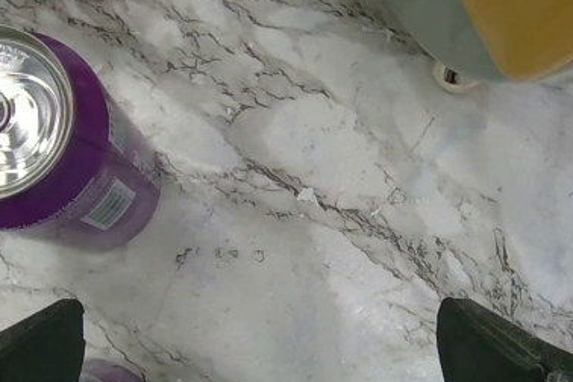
the purple soda can near x=9, y=135 left/right of gripper: left
remaining stroke from the gripper tips to the purple soda can near x=9, y=135: 53 millimeters
